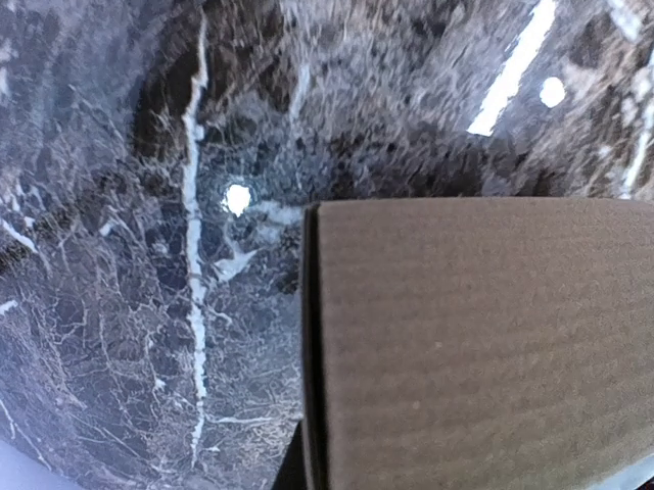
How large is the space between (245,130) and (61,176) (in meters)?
0.082

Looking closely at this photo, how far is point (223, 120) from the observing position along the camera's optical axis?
0.340 ft

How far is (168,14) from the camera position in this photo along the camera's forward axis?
87 millimetres

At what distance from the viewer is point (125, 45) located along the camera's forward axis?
3.57 inches

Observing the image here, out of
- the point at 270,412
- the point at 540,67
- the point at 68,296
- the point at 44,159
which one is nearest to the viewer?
the point at 540,67

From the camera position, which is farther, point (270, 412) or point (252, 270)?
point (270, 412)

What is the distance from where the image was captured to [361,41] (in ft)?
0.297

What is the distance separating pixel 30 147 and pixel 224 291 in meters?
0.105

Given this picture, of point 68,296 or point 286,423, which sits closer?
point 68,296

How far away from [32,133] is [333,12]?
0.409ft

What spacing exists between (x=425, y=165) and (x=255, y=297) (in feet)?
0.264

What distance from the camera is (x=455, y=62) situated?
91 millimetres

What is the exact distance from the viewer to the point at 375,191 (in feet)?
0.372

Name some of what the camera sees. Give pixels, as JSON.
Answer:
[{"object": "box panel", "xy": [480, 348]}]

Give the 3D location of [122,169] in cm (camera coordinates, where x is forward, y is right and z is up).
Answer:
(11.2, -7.2, 2.8)

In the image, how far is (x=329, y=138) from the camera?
106mm

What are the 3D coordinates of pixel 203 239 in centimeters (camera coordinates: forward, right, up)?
(12.5, -4.2, 0.3)

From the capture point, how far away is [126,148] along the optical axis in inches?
4.27
